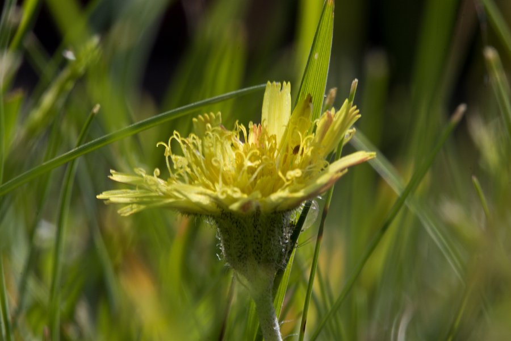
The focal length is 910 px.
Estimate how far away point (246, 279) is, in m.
0.08
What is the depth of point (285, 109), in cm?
8.7
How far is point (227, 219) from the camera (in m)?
0.08
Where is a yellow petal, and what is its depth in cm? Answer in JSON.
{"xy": [315, 183], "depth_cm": 7.5}
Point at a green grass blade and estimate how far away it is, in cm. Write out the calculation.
Location: (410, 202)
Edge pixels: (356, 132), (463, 281)
Size in the image = sqrt((463 - 356)**2 + (281 - 132)**2) = 183 px
Physical size ~ 2.1 cm
Distance from the camera = focal length * physical size / size in the image = 910 * 2.1 / 183 = 10.4 cm
